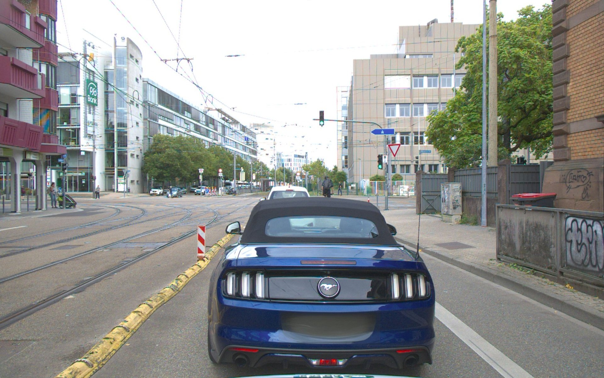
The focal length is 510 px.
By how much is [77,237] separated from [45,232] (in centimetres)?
271

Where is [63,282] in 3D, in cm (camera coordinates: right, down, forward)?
(-383, 145, 800)

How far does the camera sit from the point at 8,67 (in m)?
24.7

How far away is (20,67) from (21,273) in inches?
786

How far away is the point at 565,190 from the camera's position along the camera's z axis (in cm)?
1191

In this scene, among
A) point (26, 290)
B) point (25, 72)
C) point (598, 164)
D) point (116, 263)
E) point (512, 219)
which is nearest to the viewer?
point (26, 290)

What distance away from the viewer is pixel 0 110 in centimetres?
2727

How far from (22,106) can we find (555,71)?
92.8ft

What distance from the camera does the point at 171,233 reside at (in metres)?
16.1

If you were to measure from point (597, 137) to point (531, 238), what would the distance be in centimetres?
411

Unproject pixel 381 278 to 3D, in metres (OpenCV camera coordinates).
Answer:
(0.53, 0.63, 3.61)

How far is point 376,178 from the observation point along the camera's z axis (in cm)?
7407

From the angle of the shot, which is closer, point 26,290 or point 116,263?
point 26,290

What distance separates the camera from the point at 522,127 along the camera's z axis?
29.9 meters

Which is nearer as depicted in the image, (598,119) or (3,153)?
(598,119)

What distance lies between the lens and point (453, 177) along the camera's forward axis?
19.2m

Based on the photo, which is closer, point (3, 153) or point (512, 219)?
point (512, 219)

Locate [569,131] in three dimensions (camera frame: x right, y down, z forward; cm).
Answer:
(620, -123, 1202)

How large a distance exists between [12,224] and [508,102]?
26045 mm

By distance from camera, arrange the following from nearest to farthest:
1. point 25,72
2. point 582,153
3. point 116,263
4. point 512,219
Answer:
1. point 512,219
2. point 116,263
3. point 582,153
4. point 25,72

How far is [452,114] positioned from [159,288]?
22.4 meters

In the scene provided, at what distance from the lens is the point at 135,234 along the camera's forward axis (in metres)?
16.2

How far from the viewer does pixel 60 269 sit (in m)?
9.31
